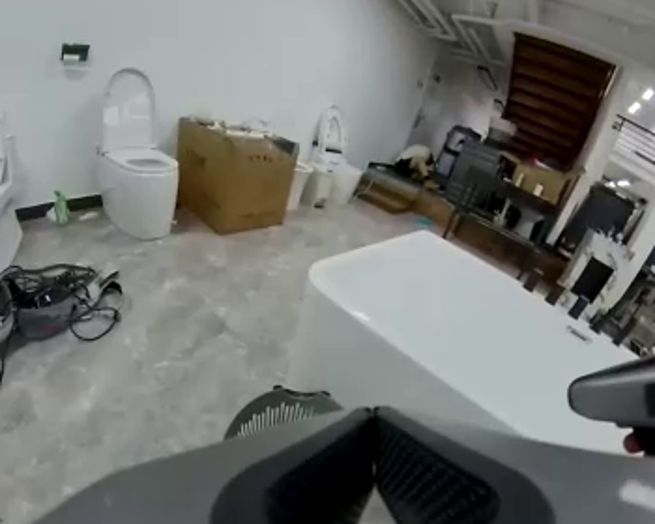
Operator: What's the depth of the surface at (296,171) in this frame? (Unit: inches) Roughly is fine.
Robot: 91 in
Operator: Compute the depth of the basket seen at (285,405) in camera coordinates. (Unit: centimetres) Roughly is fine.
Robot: 68 cm
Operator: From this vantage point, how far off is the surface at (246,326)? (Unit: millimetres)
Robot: 1200 mm
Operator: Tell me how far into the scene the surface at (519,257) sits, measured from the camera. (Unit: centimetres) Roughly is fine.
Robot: 275 cm
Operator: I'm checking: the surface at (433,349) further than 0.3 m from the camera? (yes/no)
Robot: yes
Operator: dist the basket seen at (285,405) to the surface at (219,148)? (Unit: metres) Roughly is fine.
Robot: 1.54 m
